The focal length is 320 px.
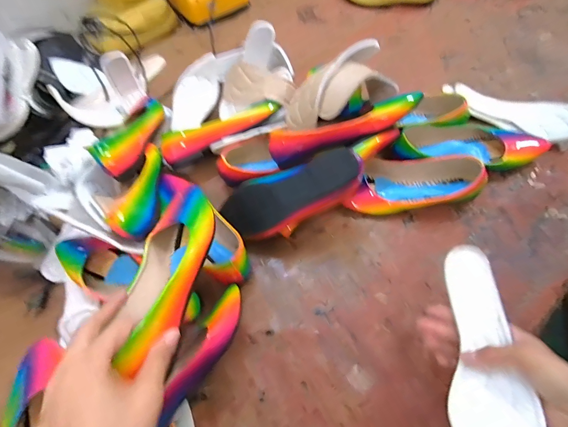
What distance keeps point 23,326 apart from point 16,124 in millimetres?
423

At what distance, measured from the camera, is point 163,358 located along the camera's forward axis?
27.1cm

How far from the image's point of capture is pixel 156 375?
254 millimetres

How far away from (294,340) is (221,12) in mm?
829

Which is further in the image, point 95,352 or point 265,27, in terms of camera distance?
point 265,27

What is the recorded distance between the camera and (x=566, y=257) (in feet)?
1.471

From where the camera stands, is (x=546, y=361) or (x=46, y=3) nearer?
(x=546, y=361)

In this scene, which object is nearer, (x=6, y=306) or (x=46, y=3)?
(x=6, y=306)

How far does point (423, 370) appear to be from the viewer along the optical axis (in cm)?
41.5

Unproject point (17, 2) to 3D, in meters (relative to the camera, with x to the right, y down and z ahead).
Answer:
(-0.647, -0.512, 0.768)

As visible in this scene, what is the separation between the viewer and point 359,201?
51.5 cm

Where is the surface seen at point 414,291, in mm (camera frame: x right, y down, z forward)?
(187, 109, 458)

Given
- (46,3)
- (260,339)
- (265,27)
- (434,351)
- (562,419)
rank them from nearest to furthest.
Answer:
(562,419)
(434,351)
(260,339)
(265,27)
(46,3)

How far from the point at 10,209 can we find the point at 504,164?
2.454 ft

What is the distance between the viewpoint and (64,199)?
0.598 metres

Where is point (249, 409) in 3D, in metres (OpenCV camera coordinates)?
(-0.042, 0.242, 0.418)

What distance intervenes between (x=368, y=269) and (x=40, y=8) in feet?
3.306

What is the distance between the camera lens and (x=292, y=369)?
42.9cm

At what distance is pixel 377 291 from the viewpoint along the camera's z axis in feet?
1.523

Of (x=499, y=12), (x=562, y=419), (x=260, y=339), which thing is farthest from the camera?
(x=499, y=12)

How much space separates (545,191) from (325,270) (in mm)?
374

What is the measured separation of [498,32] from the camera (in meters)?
0.691

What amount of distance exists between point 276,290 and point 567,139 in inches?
21.48
